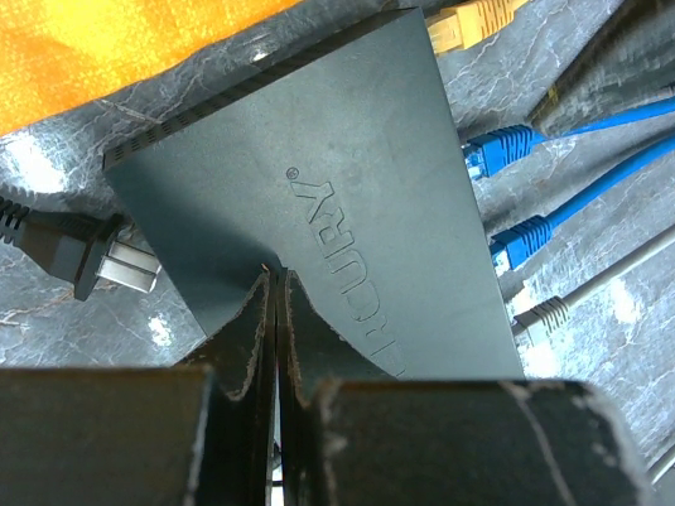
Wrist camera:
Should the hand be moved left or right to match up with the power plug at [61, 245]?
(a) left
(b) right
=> a
